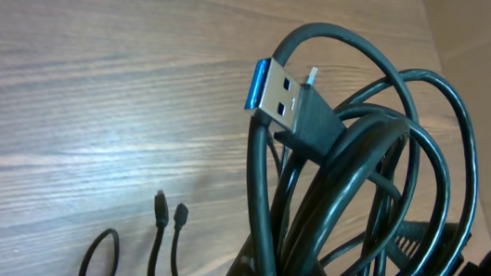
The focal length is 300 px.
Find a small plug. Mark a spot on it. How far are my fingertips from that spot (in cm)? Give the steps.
Where the fingertips would meet: pixel (280, 249), depth ≈ 9.5 cm
Small plug: pixel (181, 216), depth ≈ 38.2 cm
Forward = object depth − fingertip depth = 38.2 − 9.5 = 28.7 cm
Right of the fingertips ≈ -12.9 cm
Down from the fingertips ≈ 5.9 cm
Distance = √(forward² + right² + down²) = √(28.7² + (-12.9)² + 5.9²) = 32.0 cm
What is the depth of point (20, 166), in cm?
31.1
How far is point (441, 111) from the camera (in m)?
0.758
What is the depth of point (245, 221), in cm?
42.6
